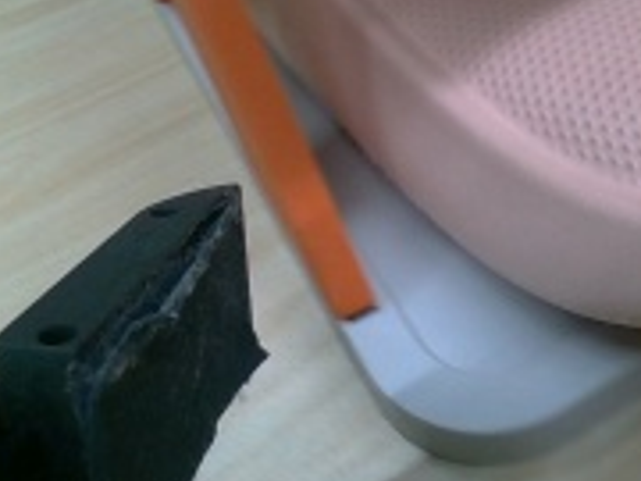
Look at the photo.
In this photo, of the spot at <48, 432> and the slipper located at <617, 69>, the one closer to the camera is the spot at <48, 432>.
